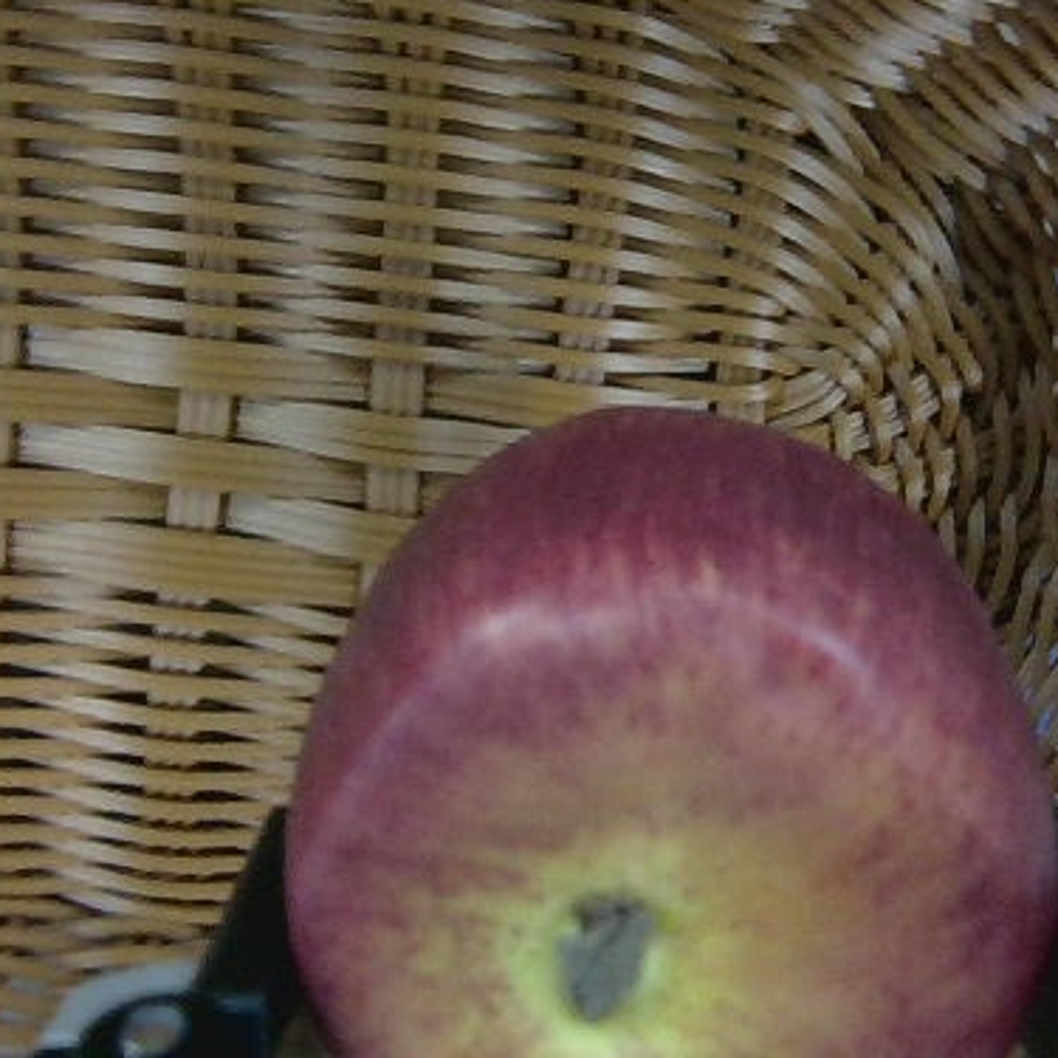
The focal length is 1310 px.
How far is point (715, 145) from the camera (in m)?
0.23
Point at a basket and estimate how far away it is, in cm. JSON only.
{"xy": [204, 119], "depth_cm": 21.4}
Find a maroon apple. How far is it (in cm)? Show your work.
Pixel: (670, 777)
Edge pixels: (308, 733), (1031, 733)
Size in the image = 1031 - 308 = 723 px
Actual size ≈ 7.2 cm
Depth = focal length * actual size / size in the image = 1310 * 7.2 / 723 = 13.0 cm
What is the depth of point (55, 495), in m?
0.22
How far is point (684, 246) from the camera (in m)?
0.23
